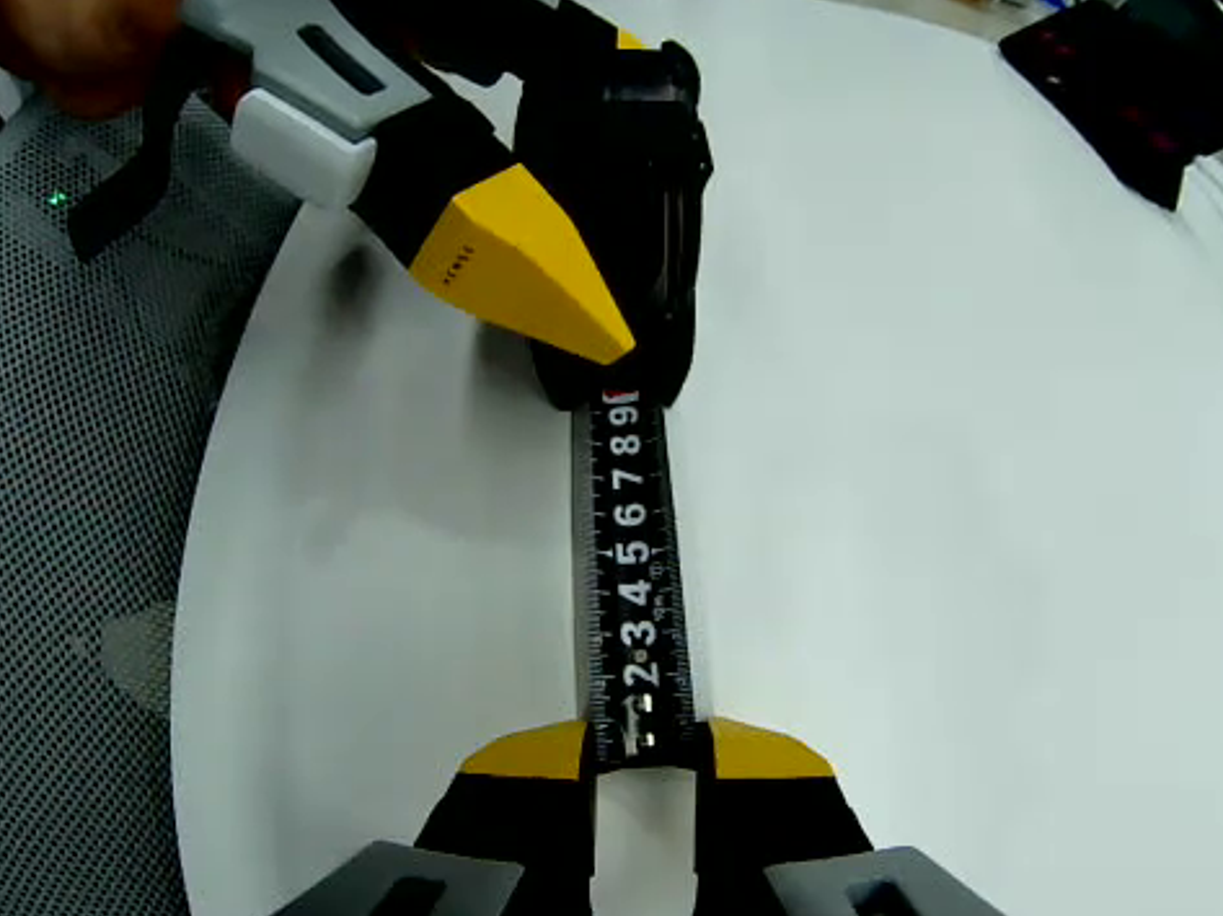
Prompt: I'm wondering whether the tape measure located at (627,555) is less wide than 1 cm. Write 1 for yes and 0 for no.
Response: 0

